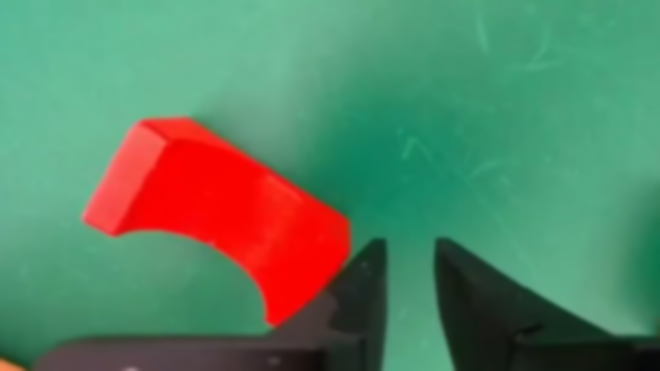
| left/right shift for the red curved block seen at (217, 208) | left 5 centimetres |
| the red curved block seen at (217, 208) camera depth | 10 centimetres |
